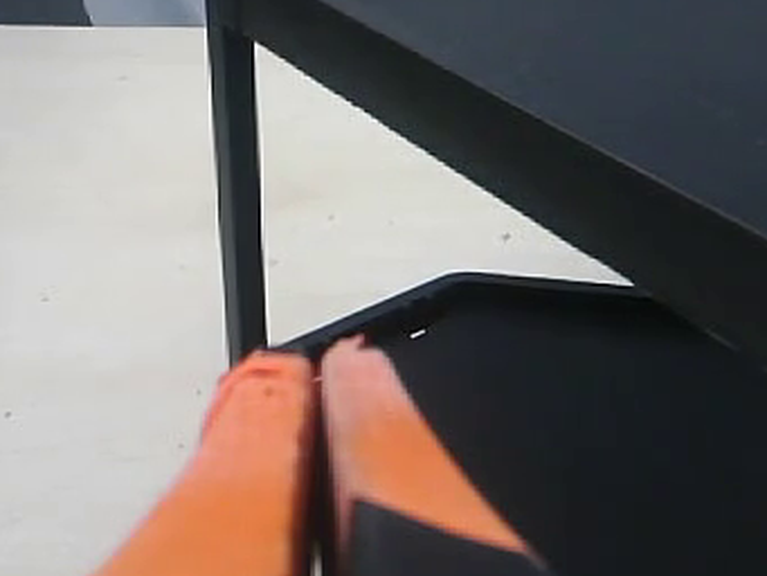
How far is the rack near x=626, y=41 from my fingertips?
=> Around 180 mm.
